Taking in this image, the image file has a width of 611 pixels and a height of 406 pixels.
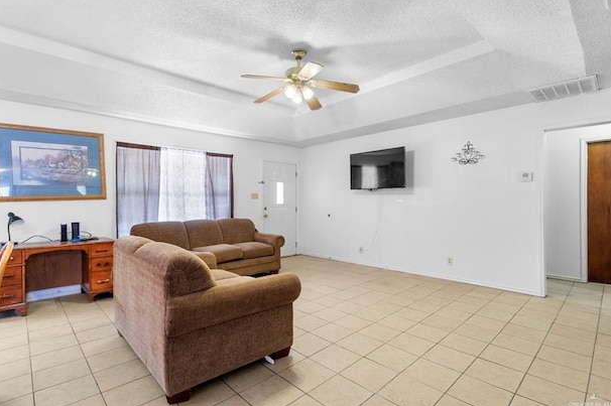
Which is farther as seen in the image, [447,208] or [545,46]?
[447,208]

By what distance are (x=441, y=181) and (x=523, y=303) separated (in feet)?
6.64

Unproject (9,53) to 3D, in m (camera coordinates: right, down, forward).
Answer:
(-3.02, -1.52, 3.07)

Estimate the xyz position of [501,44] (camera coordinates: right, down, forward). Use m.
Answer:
(1.88, -1.51, 2.91)

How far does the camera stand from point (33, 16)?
107 inches

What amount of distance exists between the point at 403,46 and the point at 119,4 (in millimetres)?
2724

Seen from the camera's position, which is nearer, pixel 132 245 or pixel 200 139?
pixel 132 245

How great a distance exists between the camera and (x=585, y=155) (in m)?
4.73

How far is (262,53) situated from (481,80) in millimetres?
2608

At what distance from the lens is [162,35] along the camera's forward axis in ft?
9.82

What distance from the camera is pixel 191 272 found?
1.86 metres

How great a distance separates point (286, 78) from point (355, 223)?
3.57 m

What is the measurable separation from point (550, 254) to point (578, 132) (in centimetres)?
198

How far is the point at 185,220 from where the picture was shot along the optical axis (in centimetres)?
523

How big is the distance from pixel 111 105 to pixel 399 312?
4.65 m

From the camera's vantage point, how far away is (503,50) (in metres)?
3.07

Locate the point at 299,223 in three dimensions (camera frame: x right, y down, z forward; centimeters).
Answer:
(-13, 47, 708)

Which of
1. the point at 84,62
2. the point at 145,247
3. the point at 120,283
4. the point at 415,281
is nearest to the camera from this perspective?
the point at 145,247

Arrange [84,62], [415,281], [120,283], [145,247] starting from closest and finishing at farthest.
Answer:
[145,247] → [120,283] → [84,62] → [415,281]

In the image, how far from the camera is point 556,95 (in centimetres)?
369

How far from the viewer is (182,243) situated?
15.3 ft

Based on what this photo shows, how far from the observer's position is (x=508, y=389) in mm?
2065
